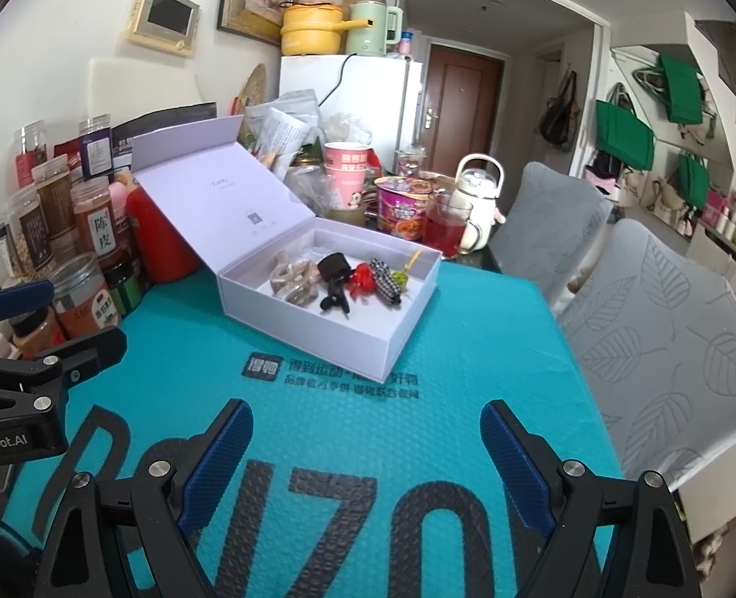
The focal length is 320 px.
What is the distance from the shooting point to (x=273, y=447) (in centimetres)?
24.2

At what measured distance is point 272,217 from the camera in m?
0.449

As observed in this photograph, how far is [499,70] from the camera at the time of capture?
112.18 inches

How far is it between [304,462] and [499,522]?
0.568ft

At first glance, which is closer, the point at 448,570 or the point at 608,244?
the point at 448,570

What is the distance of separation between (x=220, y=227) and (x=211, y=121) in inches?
8.01

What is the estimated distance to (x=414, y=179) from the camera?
2.180 feet

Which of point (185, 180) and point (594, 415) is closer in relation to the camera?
point (594, 415)

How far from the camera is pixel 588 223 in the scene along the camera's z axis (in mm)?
586

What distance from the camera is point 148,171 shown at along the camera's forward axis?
1.145 ft

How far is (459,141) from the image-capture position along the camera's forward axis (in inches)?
136.47

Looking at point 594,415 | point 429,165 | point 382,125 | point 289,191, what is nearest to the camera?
point 594,415

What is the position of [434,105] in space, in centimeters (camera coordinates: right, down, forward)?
(80.3, -237.3, 326.3)

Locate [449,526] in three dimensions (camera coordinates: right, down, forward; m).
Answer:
(0.065, 0.178, 0.194)

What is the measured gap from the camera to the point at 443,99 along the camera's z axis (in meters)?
3.206

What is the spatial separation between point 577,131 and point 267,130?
73.16 inches

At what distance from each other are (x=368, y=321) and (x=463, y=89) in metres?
3.907
